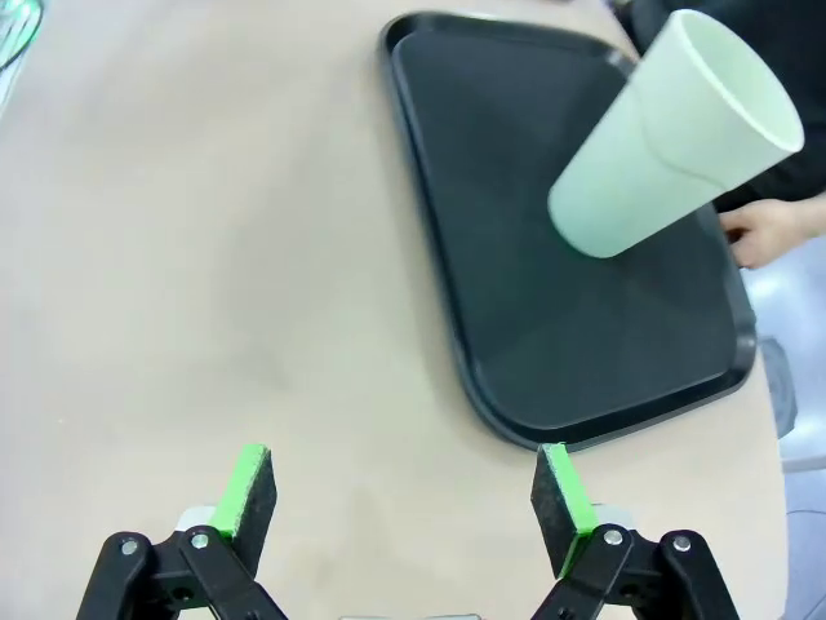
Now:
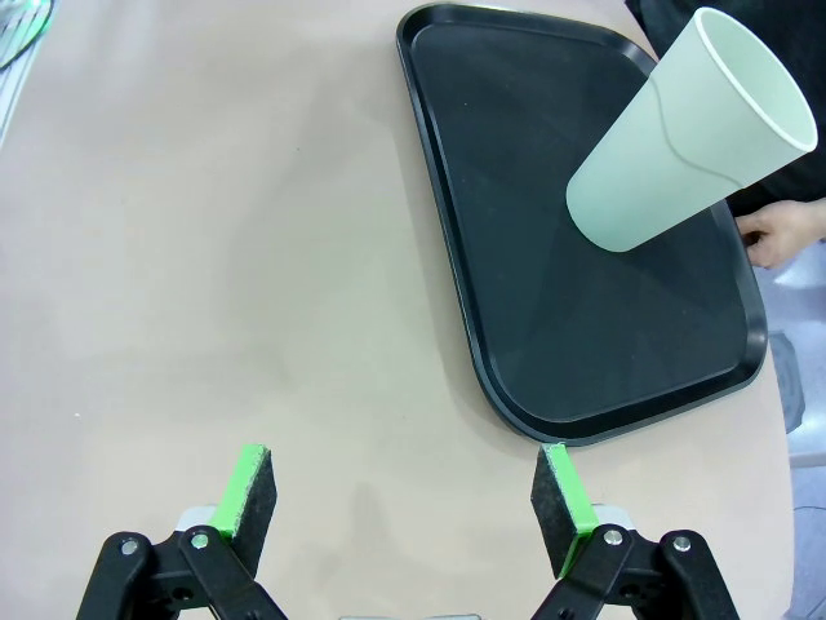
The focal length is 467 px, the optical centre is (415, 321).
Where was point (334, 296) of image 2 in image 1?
[317, 304]
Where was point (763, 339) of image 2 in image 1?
[752, 343]
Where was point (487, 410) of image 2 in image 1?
[472, 417]
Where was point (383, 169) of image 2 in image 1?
[366, 177]
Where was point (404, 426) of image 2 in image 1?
[388, 435]
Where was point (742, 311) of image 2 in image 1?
[730, 316]
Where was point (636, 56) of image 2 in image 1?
[620, 61]
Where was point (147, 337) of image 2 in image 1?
[131, 346]
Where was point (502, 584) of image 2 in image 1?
[491, 593]
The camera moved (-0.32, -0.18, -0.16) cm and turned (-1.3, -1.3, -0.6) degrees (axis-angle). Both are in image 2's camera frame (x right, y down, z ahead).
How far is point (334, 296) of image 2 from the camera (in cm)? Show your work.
Match in image 1: (317, 304)
Lens distortion: small
With the camera's turn undone = (317, 304) rotated by (1.3, 1.3, 0.6) degrees = (328, 293)
Parallax in x = 328 - 334 = -6 px, too small to triangulate
Estimated depth ≈ 26.0 cm
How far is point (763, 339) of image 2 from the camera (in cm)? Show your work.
Match in image 1: (752, 343)
Lens distortion: too large to triangulate
Estimated depth ≈ 30.6 cm
